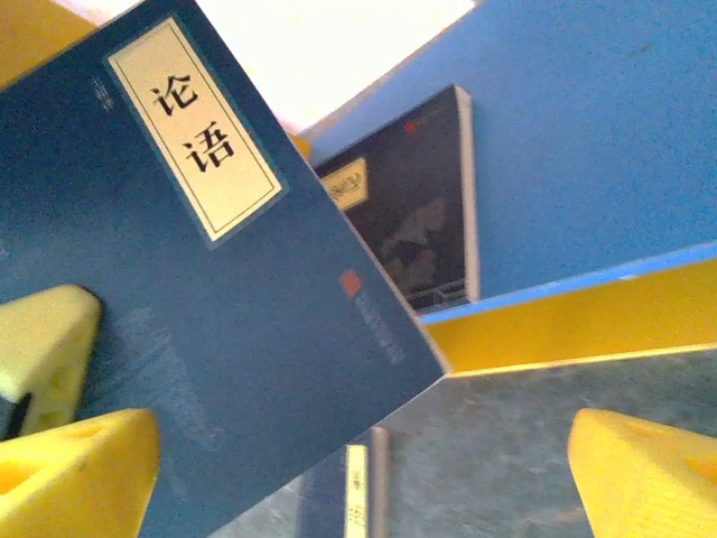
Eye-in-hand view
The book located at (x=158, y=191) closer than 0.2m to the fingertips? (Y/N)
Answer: Y
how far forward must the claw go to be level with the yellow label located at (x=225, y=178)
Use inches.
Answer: 3.1
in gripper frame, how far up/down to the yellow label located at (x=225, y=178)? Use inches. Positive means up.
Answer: 1.3
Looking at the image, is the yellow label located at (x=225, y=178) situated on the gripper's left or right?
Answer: left
